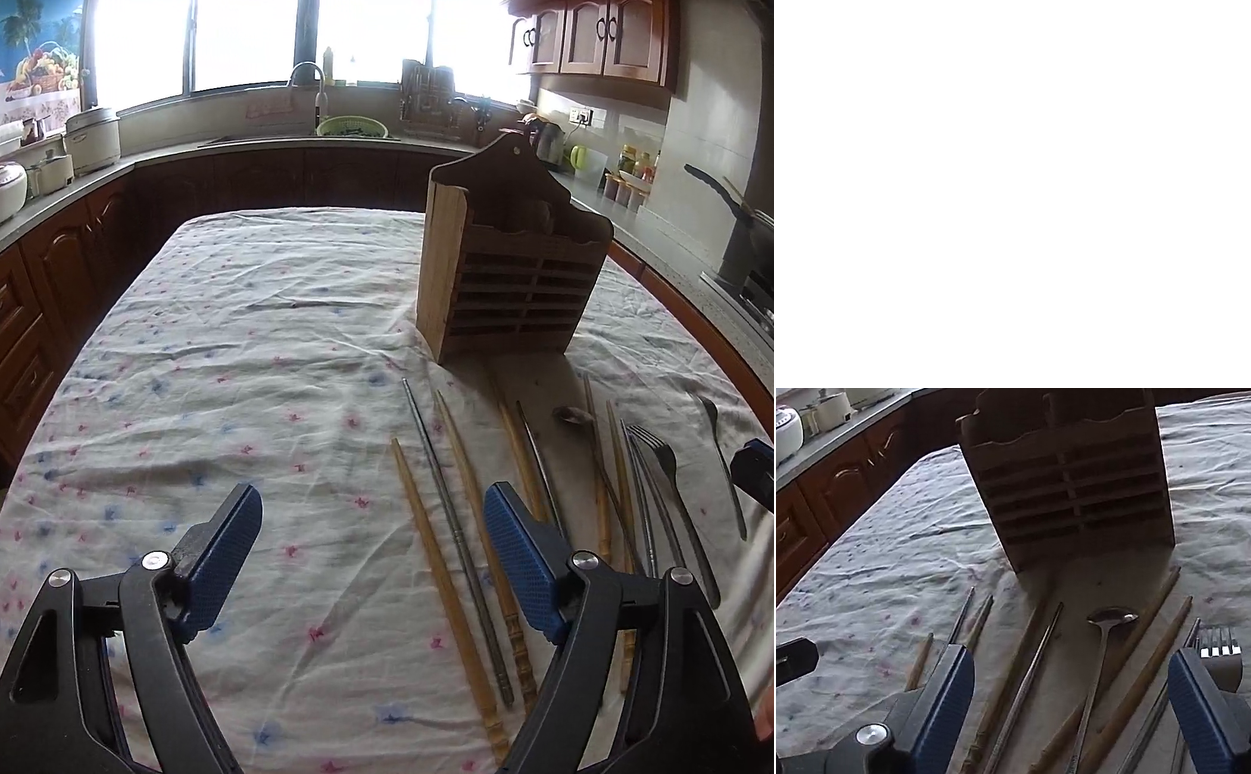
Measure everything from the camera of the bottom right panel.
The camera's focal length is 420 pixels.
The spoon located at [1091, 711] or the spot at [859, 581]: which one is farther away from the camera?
The spot at [859, 581]
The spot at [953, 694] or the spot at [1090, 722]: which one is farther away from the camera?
The spot at [1090, 722]
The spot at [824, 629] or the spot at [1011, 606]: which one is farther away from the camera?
The spot at [824, 629]
